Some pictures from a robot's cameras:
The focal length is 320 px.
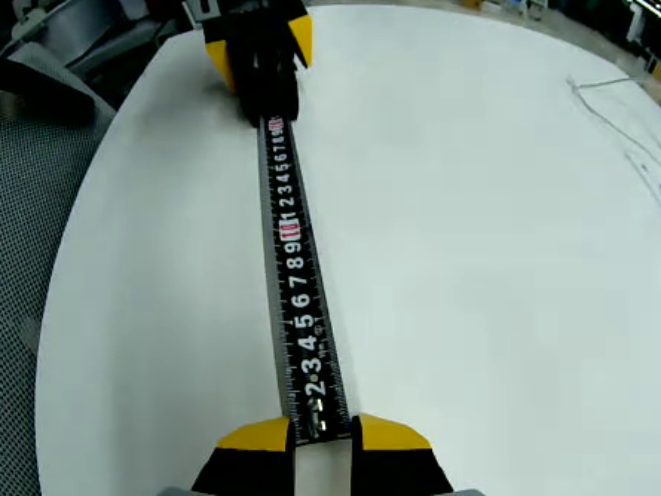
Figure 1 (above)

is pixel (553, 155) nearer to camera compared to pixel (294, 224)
nope
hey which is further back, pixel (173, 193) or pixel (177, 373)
Farther: pixel (173, 193)
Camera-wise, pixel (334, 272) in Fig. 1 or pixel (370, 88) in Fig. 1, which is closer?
Pixel (334, 272) in Fig. 1, I think.
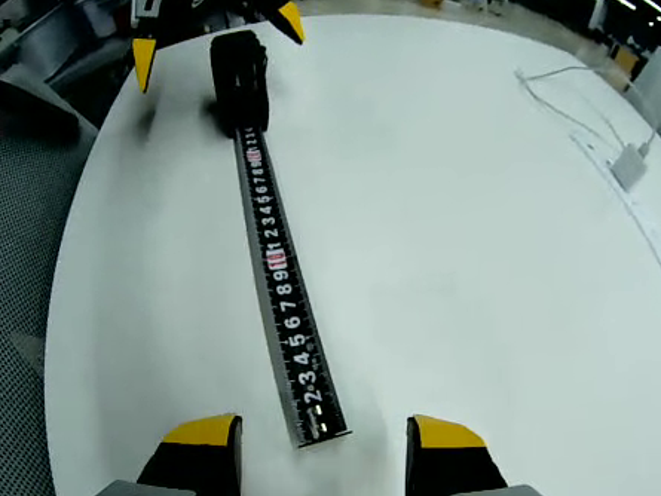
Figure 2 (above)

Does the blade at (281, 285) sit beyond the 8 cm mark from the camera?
yep
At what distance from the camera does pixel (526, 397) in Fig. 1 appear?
11.7 cm.
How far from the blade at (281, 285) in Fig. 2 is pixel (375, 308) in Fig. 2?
5.3 cm or so.
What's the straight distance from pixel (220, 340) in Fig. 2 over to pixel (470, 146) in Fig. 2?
It's about 24.3 cm.
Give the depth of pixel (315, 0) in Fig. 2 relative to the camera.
It's about 271.4 cm away.
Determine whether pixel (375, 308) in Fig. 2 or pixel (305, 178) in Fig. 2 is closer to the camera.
Pixel (375, 308) in Fig. 2 is closest.
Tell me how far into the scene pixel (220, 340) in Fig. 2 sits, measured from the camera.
Looks like 15.9 cm.
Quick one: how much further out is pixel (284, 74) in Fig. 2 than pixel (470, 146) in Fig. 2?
It's 5.9 cm farther away.
